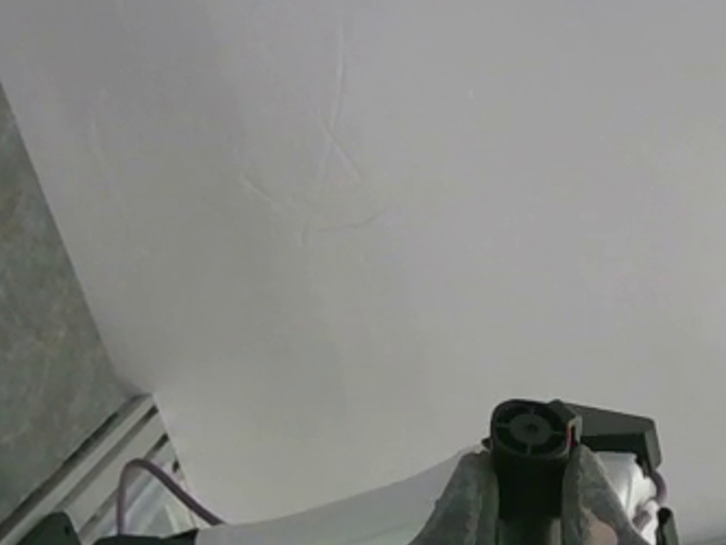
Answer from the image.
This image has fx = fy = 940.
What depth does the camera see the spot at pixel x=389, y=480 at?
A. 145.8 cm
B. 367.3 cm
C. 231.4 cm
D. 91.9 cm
D
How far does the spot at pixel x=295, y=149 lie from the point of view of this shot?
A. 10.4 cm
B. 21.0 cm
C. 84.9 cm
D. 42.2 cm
C
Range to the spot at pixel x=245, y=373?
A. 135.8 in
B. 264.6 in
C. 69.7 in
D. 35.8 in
D
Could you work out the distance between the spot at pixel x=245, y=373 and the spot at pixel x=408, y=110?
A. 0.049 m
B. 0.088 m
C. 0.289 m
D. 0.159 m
C
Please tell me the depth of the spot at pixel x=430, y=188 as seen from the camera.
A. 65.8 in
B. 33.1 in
B
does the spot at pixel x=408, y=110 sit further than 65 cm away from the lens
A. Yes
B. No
A
